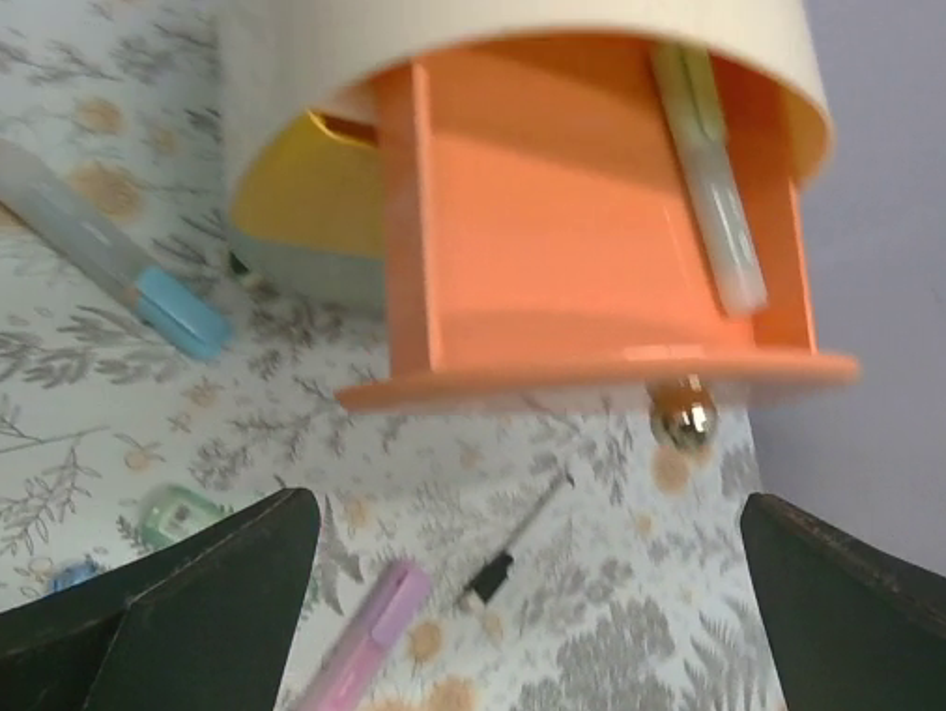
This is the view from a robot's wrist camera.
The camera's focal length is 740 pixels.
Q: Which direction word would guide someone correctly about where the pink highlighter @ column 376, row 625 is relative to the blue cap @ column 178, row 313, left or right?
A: right
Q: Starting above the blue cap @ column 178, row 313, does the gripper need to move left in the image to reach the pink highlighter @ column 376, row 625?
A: no
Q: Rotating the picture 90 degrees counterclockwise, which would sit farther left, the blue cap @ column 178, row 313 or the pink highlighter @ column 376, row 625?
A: the blue cap
